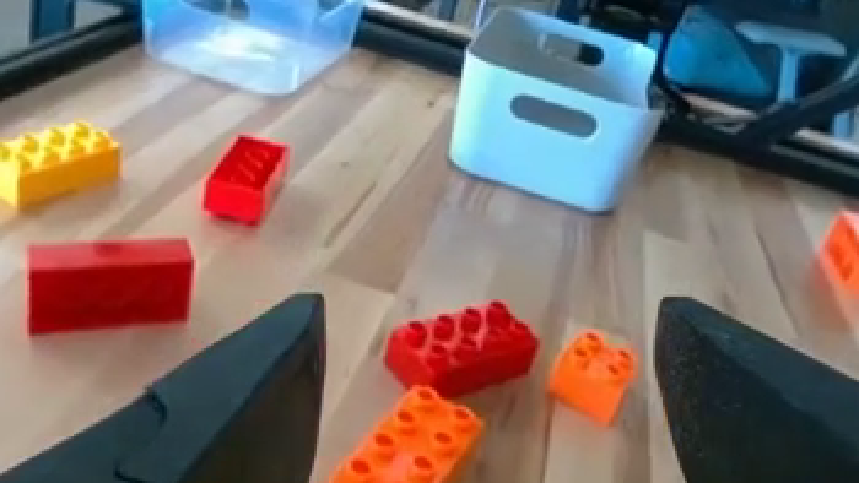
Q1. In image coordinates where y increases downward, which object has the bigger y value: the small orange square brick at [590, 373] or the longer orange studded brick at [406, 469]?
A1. the longer orange studded brick

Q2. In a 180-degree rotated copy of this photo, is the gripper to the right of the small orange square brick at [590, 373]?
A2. yes

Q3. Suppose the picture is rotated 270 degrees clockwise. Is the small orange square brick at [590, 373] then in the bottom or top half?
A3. top

